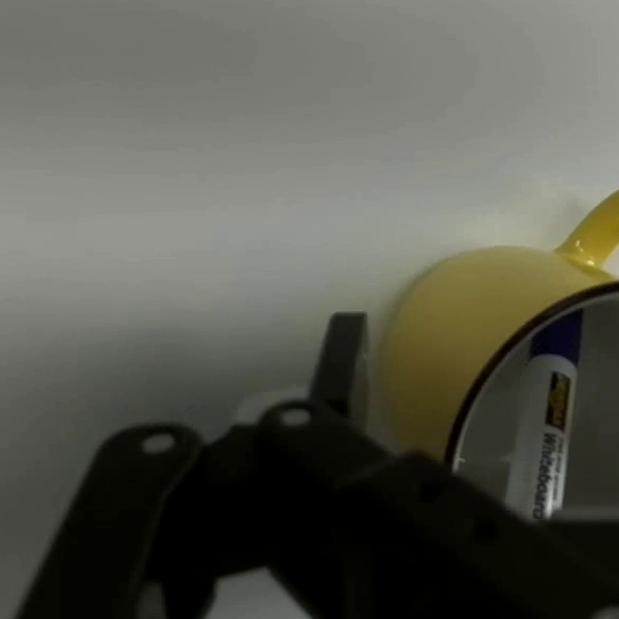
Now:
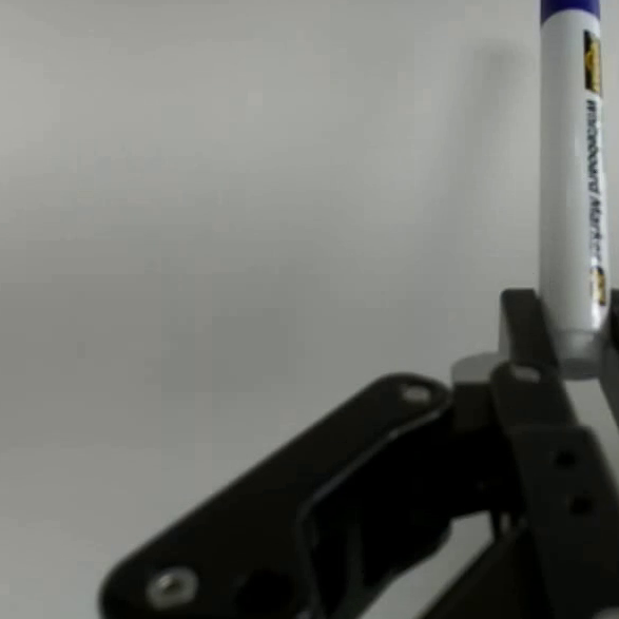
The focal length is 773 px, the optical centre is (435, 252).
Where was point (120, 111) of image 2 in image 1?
out of view
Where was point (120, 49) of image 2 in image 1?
out of view
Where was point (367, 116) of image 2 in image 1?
out of view
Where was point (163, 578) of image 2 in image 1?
on the gripper
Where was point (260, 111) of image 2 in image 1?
out of view
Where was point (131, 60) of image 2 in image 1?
out of view
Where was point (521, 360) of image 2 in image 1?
on the gripper
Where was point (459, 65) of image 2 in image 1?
out of view
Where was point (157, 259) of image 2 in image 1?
out of view
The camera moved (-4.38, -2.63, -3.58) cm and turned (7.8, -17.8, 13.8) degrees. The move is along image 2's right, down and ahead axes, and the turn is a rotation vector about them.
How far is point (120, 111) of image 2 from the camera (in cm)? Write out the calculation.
Match in image 1: out of view, so can't triangulate
Depth ≈ 27.1 cm
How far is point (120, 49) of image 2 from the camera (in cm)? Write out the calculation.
Match in image 1: out of view, so can't triangulate
Depth ≈ 27.0 cm
